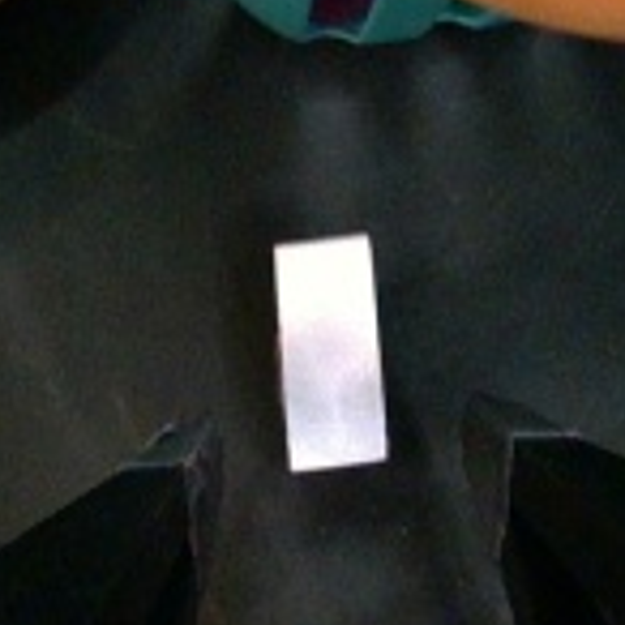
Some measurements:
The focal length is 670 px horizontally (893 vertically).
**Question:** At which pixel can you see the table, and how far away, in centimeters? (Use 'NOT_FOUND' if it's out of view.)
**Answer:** (x=66, y=366), 17 centimetres

